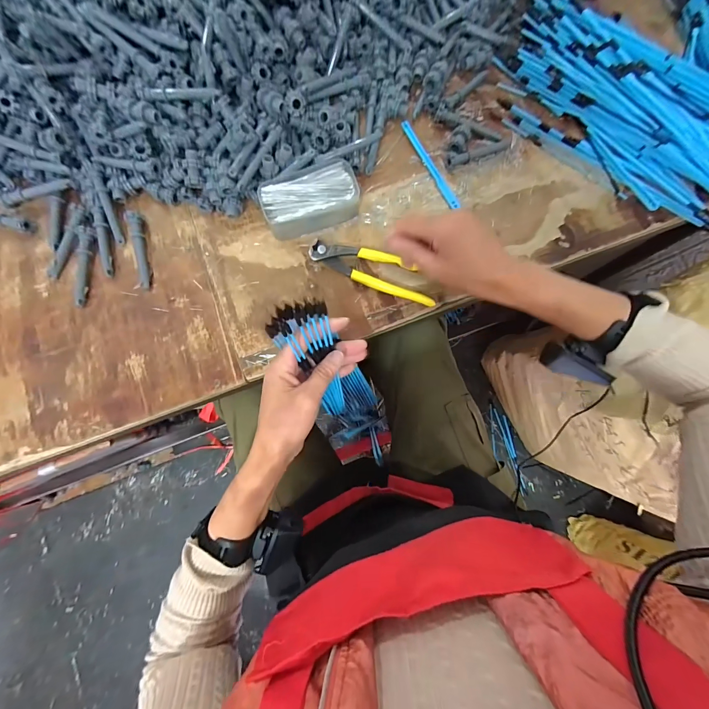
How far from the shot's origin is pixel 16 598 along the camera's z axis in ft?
3.574

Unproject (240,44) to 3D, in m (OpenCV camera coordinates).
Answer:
(-0.137, -0.371, 0.388)

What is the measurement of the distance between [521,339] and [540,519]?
2.129ft

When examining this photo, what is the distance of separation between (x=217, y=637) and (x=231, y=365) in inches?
10.72

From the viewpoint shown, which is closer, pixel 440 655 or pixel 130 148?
pixel 440 655

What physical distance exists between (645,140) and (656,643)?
556 millimetres

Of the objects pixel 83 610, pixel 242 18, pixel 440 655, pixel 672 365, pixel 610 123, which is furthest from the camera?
pixel 83 610

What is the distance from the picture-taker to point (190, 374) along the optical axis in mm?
382

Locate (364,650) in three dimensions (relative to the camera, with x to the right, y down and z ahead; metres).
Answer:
(0.006, 0.181, 0.198)

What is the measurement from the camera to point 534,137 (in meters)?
0.456

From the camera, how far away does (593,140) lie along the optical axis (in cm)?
45.0

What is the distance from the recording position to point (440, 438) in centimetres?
47.2

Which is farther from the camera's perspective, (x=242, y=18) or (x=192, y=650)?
(x=242, y=18)

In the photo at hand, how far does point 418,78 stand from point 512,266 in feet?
1.123

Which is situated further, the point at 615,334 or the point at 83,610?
the point at 83,610

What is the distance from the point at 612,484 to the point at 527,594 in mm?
659

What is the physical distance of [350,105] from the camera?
0.441 meters

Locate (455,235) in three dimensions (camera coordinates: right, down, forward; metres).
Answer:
(0.096, -0.112, 0.306)

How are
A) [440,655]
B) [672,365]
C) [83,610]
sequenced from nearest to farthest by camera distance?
1. [440,655]
2. [672,365]
3. [83,610]

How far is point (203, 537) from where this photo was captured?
0.305m

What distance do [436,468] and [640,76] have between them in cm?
56.7

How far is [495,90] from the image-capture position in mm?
468

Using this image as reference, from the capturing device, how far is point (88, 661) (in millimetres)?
1039
